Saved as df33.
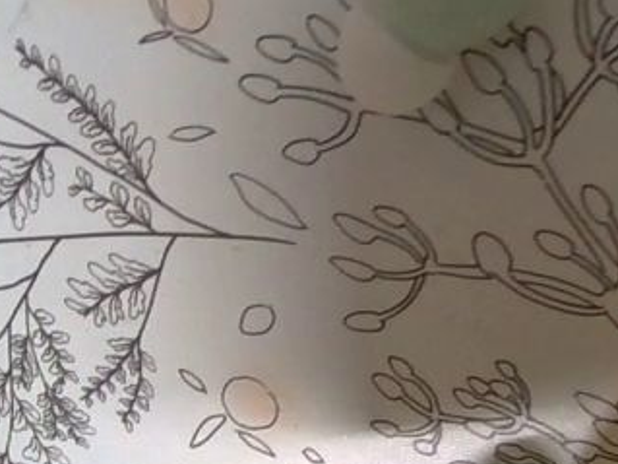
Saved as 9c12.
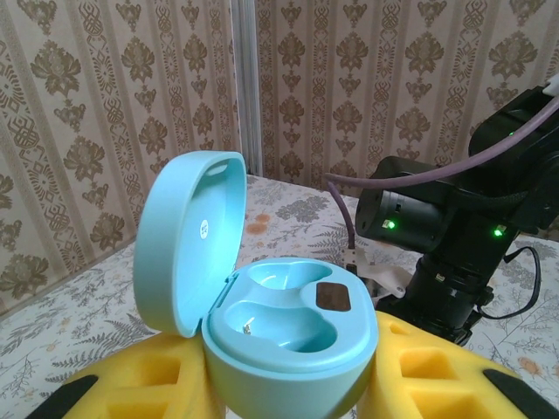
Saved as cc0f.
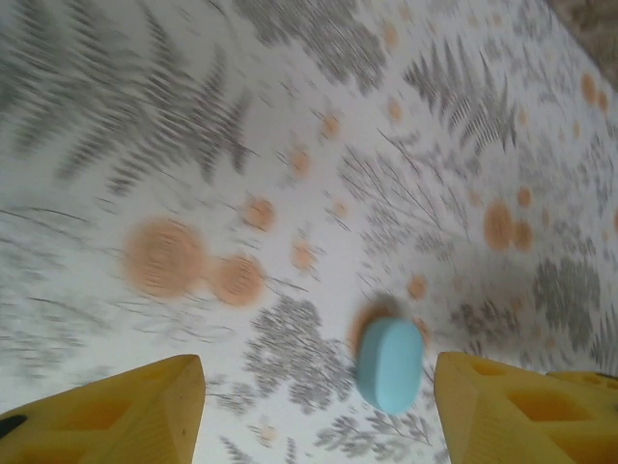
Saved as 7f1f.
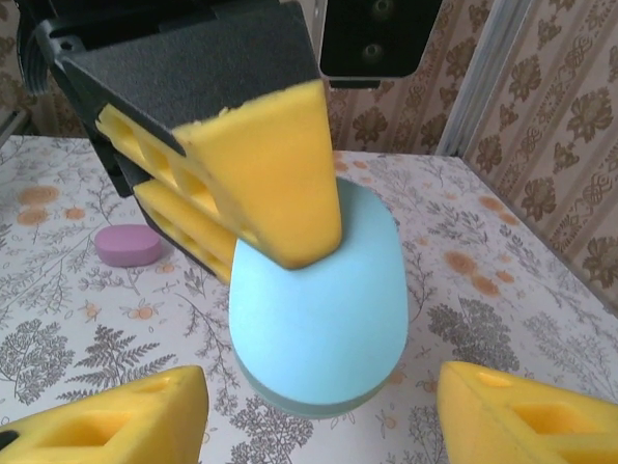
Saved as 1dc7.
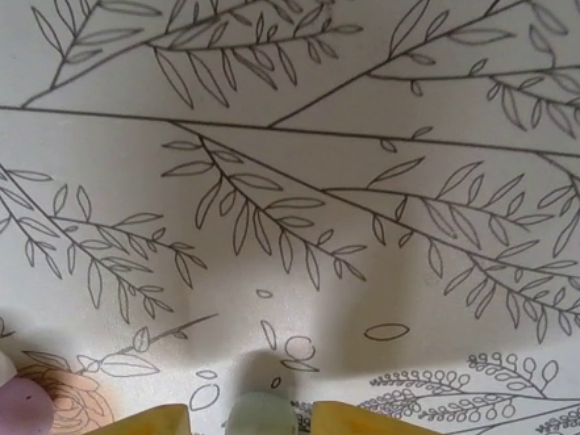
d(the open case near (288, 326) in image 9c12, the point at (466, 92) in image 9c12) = 0.678 m.
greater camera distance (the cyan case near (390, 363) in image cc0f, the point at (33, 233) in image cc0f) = The cyan case near (390, 363) in image cc0f.
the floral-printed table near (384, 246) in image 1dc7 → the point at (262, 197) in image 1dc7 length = 0.023 m.
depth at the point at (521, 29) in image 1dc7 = 0.076 m.
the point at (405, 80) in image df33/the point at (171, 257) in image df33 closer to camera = The point at (405, 80) in image df33.
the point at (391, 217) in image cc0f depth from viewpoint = 0.274 m.
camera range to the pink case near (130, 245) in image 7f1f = 0.388 m.
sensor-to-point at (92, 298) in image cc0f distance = 0.172 m.
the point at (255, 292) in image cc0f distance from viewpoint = 0.215 m.
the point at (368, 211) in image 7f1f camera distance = 0.099 m.
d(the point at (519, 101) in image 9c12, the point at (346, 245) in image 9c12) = 0.372 m.
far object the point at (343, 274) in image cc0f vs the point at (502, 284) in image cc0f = The point at (502, 284) in image cc0f.
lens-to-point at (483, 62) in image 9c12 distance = 0.587 m.
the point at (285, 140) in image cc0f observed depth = 0.229 m.
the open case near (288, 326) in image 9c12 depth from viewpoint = 0.081 m.
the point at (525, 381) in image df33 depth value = 0.091 m.
